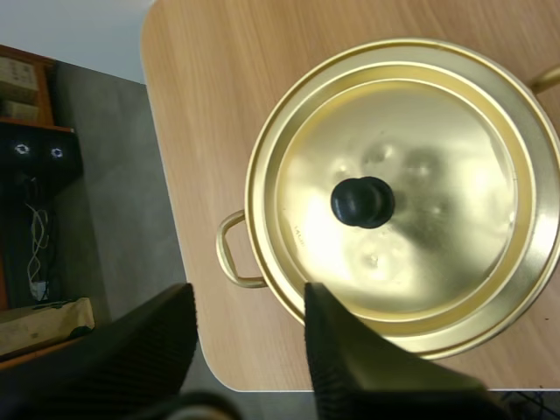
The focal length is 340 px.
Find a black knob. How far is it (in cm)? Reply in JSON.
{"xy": [362, 202], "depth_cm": 16.1}
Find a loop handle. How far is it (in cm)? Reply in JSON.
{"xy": [226, 251], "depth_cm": 22.8}
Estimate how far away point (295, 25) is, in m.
0.298
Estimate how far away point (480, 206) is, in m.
0.163
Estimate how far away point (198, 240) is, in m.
0.372
